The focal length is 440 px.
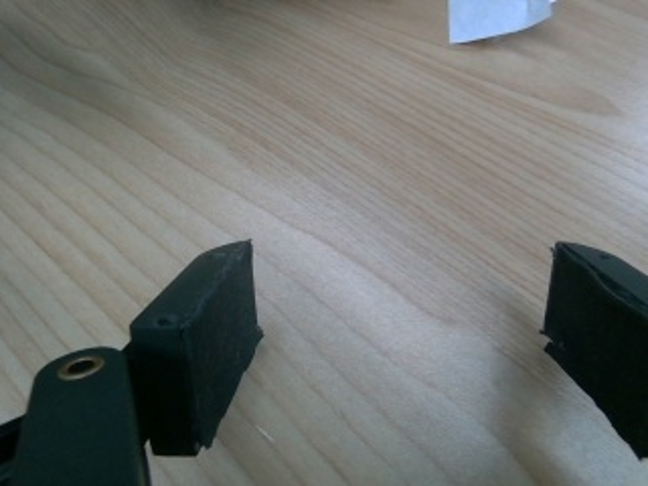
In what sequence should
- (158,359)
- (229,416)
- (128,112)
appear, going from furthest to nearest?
(128,112)
(229,416)
(158,359)

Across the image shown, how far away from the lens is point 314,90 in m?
0.148

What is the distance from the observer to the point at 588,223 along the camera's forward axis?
4.61 inches

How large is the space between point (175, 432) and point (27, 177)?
4.27 inches

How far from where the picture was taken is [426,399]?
0.099 meters

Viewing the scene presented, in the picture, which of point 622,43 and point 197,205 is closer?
point 197,205

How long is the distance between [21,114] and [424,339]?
0.478 feet

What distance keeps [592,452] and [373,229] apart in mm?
74

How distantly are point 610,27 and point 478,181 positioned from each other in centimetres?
9.2

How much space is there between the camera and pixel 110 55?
0.163 m

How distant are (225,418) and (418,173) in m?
0.083

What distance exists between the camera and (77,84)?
0.514 ft

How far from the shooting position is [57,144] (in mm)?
144

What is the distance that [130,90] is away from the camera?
0.504 feet

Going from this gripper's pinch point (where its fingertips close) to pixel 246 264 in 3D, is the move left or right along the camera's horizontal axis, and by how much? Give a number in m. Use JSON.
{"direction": "left", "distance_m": 0.034}

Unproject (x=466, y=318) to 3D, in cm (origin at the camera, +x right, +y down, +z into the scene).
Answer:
(3.6, 1.9, 10.7)

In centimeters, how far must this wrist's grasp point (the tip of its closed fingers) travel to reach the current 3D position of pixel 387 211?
2.0

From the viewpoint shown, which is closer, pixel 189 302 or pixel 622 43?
pixel 189 302

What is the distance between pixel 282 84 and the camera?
0.151 meters

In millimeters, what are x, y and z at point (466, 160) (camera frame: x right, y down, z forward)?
(43, -25, 130)

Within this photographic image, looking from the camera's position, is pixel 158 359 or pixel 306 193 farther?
pixel 306 193

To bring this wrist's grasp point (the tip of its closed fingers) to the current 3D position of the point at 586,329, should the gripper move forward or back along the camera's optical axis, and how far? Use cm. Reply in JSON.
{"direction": "back", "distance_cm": 3.6}

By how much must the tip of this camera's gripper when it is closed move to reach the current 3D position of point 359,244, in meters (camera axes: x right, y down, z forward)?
(-0.010, -0.006, 0.008)

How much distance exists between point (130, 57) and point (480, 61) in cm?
12.3

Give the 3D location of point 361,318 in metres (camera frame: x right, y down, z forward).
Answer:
(0.010, 0.019, 0.110)

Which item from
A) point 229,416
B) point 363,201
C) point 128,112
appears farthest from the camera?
point 128,112

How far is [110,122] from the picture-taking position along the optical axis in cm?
14.7
